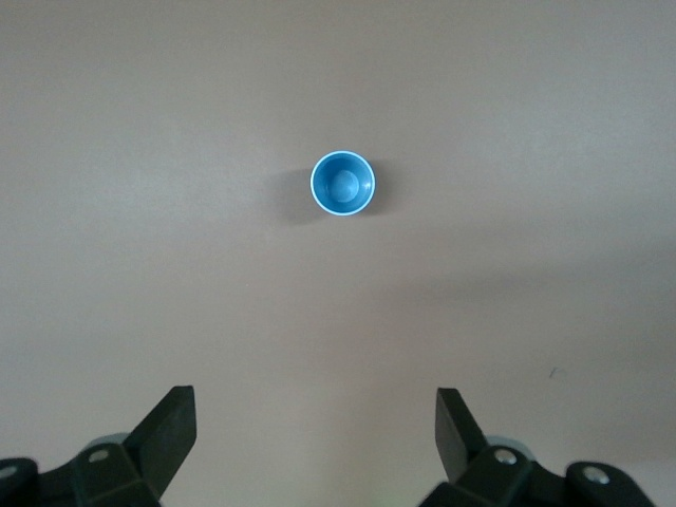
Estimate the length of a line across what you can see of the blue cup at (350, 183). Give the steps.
Real size ≈ 8.3 cm
Edges: (311, 183), (374, 183)
Apparent size = 374 - 311 = 63 px
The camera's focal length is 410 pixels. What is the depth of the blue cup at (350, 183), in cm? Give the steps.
Distance from the camera = focal length · real size / apparent size = 410 · 8.3 / 63 = 54.0 cm
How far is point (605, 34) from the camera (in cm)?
56.9
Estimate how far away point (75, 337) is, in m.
0.621
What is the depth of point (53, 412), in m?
0.637
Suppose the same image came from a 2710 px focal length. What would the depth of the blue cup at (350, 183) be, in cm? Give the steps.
Distance from the camera = focal length · real size / apparent size = 2710 · 8.3 / 63 = 357.0 cm
